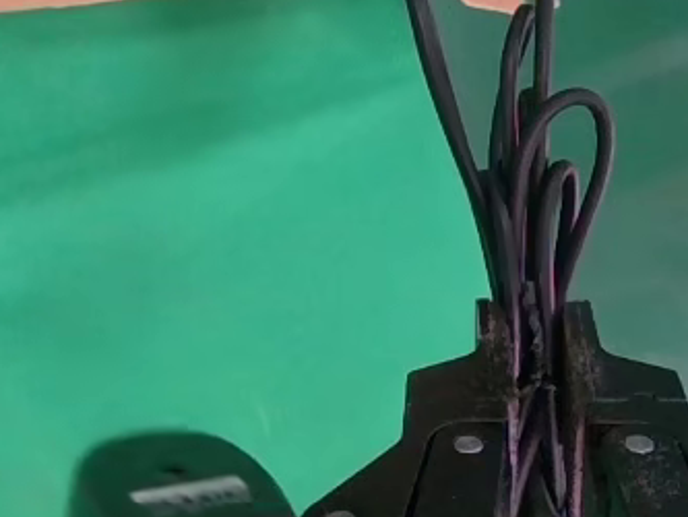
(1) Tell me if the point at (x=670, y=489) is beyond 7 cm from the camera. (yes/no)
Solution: yes
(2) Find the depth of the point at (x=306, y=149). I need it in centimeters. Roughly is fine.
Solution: About 46 cm.
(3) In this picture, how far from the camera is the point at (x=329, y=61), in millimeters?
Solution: Close to 467 mm.
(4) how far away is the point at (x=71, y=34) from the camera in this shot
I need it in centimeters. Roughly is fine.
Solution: 41 cm, roughly.
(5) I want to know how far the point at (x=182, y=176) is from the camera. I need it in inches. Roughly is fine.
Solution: I'd say 17 in.
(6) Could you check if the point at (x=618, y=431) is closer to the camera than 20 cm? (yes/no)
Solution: yes
